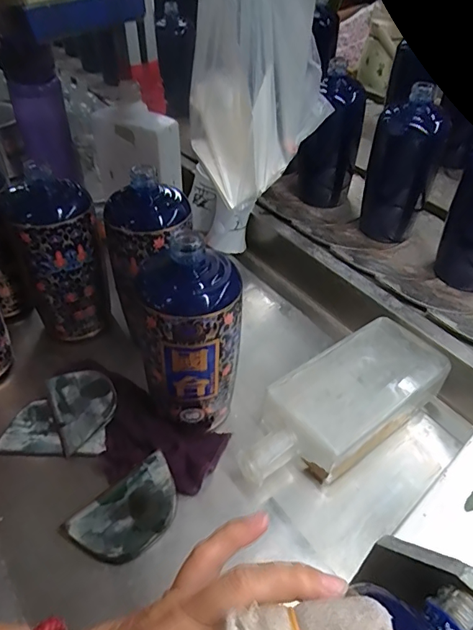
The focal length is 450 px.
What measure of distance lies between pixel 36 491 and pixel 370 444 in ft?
0.95

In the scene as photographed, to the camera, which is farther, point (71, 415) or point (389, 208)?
point (389, 208)

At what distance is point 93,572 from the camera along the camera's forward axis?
33.8cm

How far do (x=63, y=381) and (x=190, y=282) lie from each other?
19.2 cm

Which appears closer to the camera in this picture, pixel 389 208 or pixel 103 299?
pixel 103 299

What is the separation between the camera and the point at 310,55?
18.20 inches

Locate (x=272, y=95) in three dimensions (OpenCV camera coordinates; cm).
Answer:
(3.5, -21.4, 44.4)

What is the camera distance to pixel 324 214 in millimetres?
662

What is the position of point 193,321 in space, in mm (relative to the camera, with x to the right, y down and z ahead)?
(-31, 5, 324)

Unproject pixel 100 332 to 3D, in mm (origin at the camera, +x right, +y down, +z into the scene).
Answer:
(-154, 20, 516)

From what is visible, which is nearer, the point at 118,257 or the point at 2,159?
the point at 118,257

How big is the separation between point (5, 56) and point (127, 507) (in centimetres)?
59.3

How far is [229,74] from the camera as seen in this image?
391 mm

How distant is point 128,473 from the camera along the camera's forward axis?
1.227 ft

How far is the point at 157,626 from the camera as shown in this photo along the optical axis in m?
0.20

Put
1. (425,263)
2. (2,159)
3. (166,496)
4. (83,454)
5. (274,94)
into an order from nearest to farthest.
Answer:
(166,496) → (83,454) → (274,94) → (425,263) → (2,159)

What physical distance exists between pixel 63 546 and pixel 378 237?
0.52m

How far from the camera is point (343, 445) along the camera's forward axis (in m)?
0.38

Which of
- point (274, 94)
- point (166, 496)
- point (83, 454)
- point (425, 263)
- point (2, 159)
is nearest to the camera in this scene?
point (166, 496)

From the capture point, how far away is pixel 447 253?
1.825 feet

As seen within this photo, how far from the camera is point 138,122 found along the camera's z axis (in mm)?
547

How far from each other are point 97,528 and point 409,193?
0.52 metres

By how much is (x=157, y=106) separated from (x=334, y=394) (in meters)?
0.45
